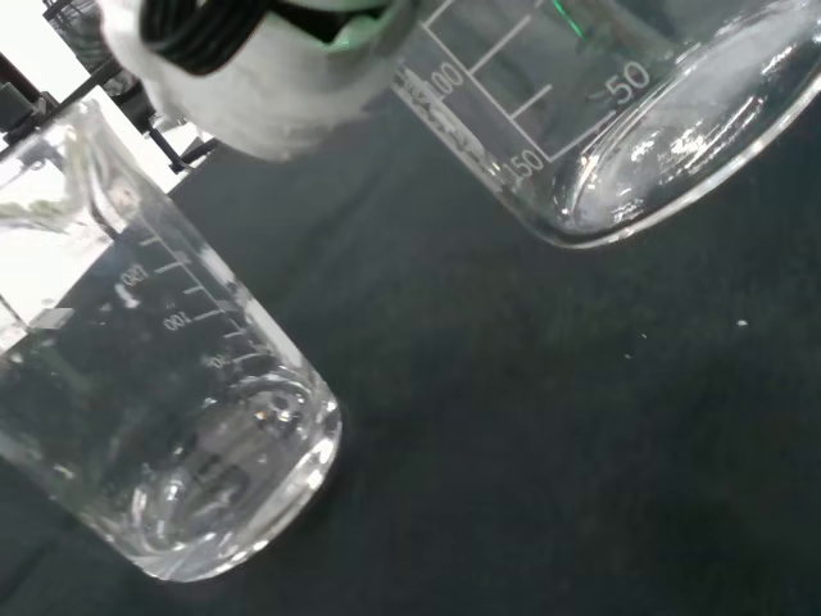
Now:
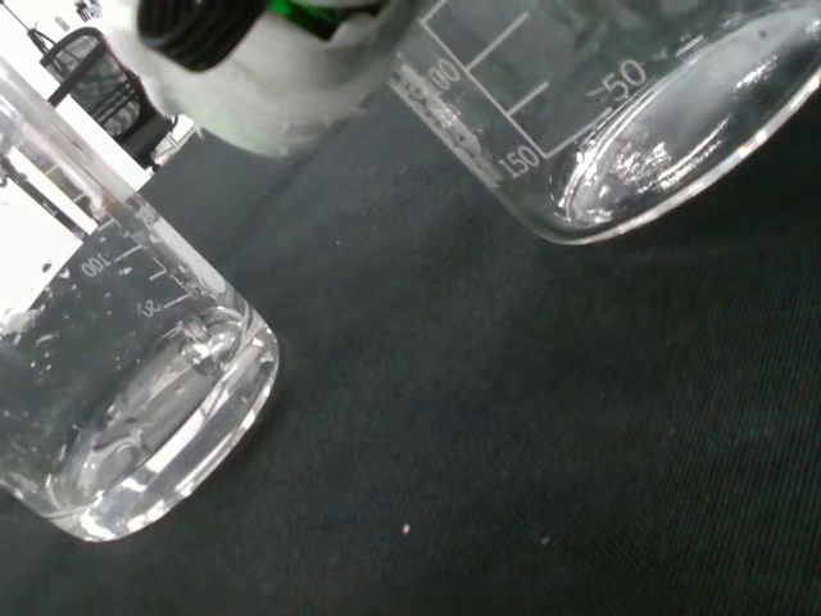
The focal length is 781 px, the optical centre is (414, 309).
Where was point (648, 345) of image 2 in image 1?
[695, 486]
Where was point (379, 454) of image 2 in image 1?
[446, 545]
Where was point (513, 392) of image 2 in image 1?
[572, 506]
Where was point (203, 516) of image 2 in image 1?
[277, 575]
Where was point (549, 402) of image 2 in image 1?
[606, 524]
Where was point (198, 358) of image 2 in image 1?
[275, 427]
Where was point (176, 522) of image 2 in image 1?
[249, 577]
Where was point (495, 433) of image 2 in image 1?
[557, 545]
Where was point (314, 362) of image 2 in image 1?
[376, 435]
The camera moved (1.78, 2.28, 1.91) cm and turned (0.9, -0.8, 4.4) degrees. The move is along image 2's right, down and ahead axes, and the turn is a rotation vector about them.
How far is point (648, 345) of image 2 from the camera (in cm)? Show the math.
In image 1: (695, 486)
Lens distortion: small
With the camera's turn undone = (695, 486) rotated by (-0.9, 0.8, -4.4) degrees = (722, 477)
Parallax in y = 477 - 345 = 132 px
Pixels from centre = 477 - 309 = 168 px
Depth = (focal length * move down - pixels from centre * move ahead) / parallax = (781 * 2.28 - 168 * 1.91) / 132 = (1780.68 - 320.88) / 132 = 1459.8 / 132 = 11.1 cm
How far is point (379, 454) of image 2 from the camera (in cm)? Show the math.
In image 1: (446, 545)
Lens distortion: small
With the camera's turn undone = (446, 545) rotated by (-0.9, 0.8, -4.4) degrees = (476, 555)
Parallax in y = 555 - 454 = 101 px
Pixels from centre = 555 - 309 = 246 px
Depth = (focal length * move down - pixels from centre * move ahead) / parallax = (781 * 2.28 - 246 * 1.91) / 101 = (1780.68 - 469.86) / 101 = 1310.82 / 101 = 13.0 cm
